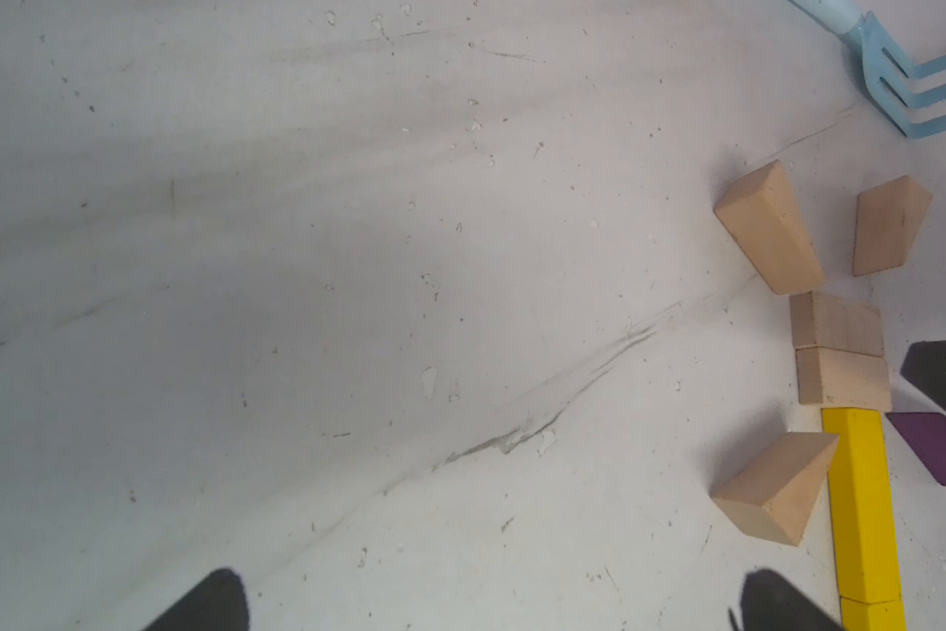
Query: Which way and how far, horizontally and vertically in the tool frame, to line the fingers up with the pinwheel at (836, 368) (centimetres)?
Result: right by 18.5 cm, then down by 6.2 cm
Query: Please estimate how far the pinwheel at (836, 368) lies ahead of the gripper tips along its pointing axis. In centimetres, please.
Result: 17.1 cm
